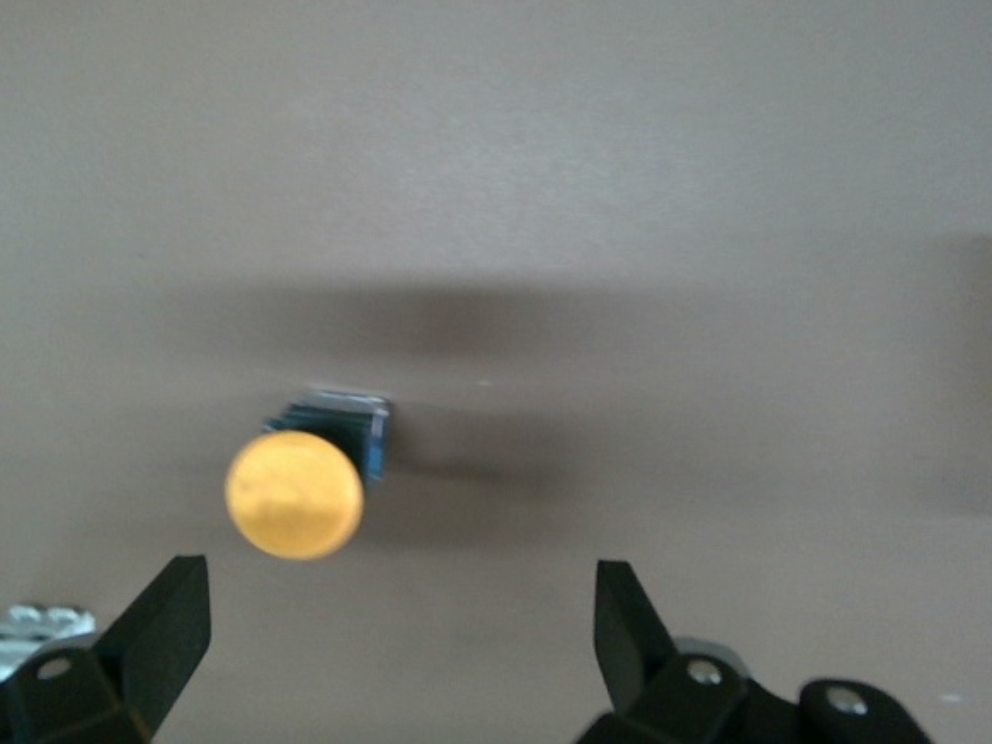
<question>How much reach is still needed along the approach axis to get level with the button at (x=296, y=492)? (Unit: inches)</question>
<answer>1.0 in.</answer>
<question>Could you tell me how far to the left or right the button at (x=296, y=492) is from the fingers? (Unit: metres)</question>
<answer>0.033 m to the left.</answer>
